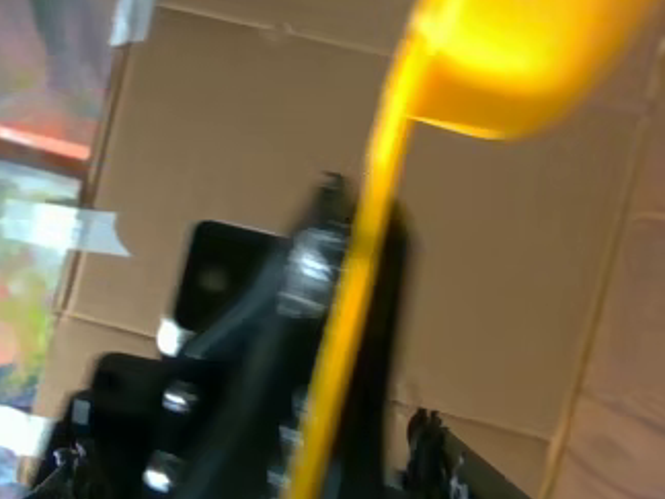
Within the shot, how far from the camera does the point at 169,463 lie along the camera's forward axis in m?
0.128

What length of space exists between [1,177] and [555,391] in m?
0.689

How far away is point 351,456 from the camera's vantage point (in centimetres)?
11.0

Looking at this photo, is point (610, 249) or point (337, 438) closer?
point (337, 438)

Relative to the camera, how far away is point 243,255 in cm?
20.6

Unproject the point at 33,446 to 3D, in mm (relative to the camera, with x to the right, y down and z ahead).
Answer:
(-356, 236, 751)

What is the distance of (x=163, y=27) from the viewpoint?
0.760m

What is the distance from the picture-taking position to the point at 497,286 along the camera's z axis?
78.5 centimetres

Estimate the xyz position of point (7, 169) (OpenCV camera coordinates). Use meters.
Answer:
(-0.387, -0.096, 0.748)

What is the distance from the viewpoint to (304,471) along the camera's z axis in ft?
0.339

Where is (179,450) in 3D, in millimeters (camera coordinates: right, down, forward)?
(-32, 42, 135)

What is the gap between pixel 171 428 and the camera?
140mm

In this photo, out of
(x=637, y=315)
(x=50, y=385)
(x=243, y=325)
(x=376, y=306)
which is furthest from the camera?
(x=50, y=385)

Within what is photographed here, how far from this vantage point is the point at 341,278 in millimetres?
104

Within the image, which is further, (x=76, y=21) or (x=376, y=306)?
(x=76, y=21)

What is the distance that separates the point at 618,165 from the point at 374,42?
0.305 meters

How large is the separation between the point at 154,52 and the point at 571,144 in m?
0.485

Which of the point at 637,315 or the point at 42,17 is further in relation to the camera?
the point at 42,17

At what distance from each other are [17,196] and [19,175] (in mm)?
25

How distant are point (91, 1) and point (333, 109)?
31.4 cm

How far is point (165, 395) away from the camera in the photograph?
0.478 feet

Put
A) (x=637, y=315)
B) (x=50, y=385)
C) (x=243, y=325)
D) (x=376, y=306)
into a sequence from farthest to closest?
1. (x=50, y=385)
2. (x=637, y=315)
3. (x=243, y=325)
4. (x=376, y=306)

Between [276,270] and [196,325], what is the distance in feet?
0.236
